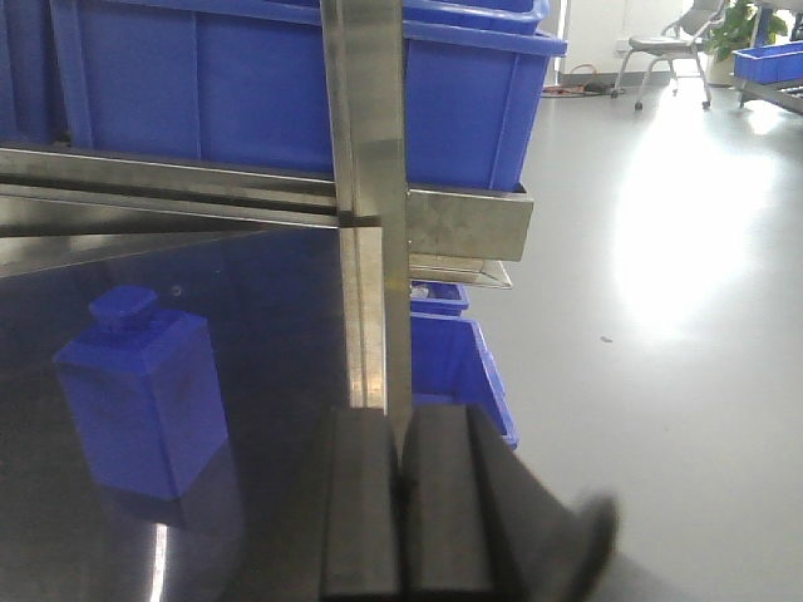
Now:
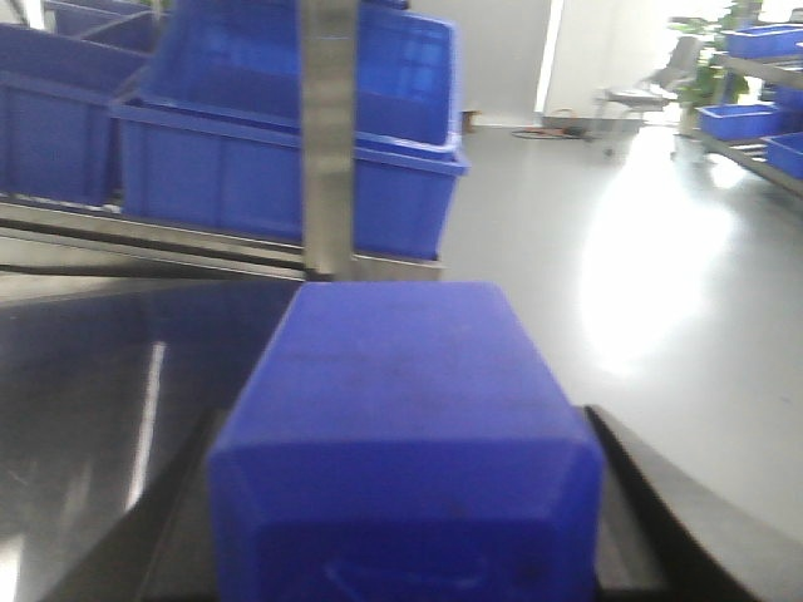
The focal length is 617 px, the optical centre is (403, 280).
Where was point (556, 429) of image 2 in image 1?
out of view
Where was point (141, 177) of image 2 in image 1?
[87, 90]
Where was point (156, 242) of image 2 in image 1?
[117, 186]
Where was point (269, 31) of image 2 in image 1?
out of view
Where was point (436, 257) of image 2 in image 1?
[520, 189]
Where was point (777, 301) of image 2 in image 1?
out of view
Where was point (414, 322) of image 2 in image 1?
out of view
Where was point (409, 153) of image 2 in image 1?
[482, 26]
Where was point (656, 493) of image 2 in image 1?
on the gripper
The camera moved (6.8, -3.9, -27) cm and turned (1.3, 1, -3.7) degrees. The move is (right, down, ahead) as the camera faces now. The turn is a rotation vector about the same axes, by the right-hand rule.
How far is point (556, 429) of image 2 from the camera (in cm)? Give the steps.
Match in image 1: out of view, so can't triangulate
Depth by eye ≈ 7.3 cm
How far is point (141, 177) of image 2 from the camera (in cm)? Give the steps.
Match in image 1: (87, 90)
Lens distortion: small
With the camera's turn undone = (87, 90) rotated by (-1.3, -1, 3.7) degrees = (88, 83)
Shift in y = 83 - 177 = -94 px
Pixels from centre = 83 - 280 = -197 px
Depth = (focal length * move down - pixels from centre * move ahead) / shift = (617 * (-3.9) - (-197) * (-27)) / (-94) = (-2406.3 - 5319) / (-94) = -7725.3 / (-94) = 82.2 cm
